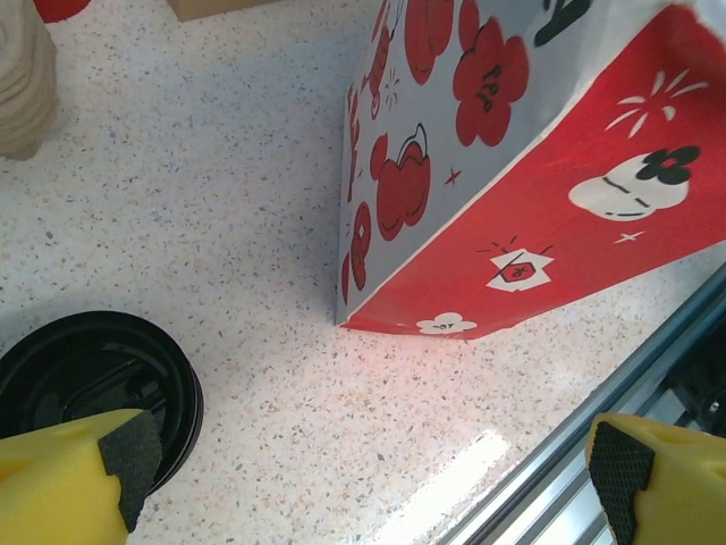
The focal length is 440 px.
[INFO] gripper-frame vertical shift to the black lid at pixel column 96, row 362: 7 centimeters down
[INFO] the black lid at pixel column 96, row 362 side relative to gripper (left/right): left
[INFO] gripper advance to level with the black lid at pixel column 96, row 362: 11 centimeters
